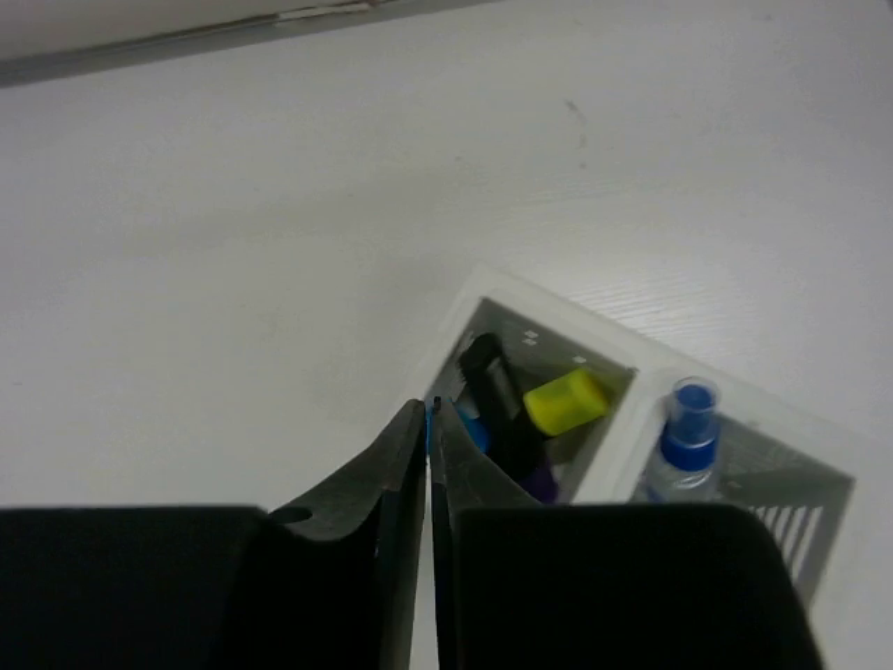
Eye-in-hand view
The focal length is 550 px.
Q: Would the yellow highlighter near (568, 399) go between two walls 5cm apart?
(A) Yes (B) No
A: A
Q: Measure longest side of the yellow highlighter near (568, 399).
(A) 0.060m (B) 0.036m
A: B
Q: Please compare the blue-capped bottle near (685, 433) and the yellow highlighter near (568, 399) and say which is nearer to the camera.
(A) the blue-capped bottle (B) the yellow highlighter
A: A
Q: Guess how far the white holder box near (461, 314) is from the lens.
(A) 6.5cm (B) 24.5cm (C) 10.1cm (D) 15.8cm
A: B
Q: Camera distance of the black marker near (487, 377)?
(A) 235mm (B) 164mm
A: A
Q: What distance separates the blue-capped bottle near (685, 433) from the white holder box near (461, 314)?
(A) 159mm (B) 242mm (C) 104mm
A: C
